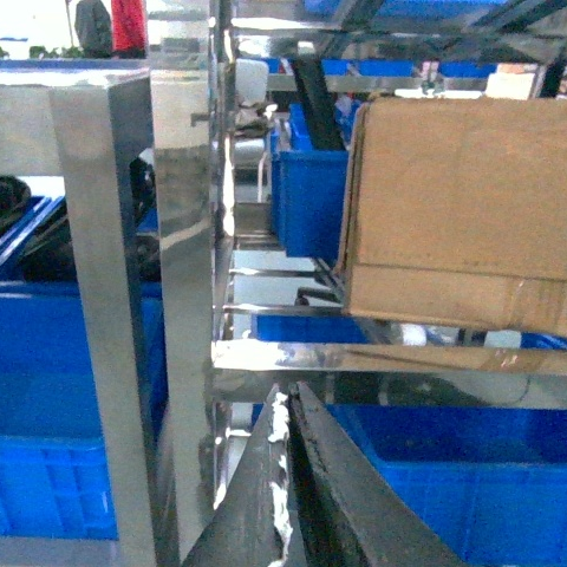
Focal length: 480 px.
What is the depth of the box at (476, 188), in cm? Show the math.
Actual size ≈ 19.8 cm
Edge pixels: (476, 100), (476, 327)
Apparent size = 327 - 100 = 227 px
Depth = focal length * actual size / apparent size = 480 * 19.8 / 227 = 41.9 cm
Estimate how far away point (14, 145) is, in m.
0.31
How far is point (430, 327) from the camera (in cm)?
45.8
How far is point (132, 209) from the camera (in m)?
0.36
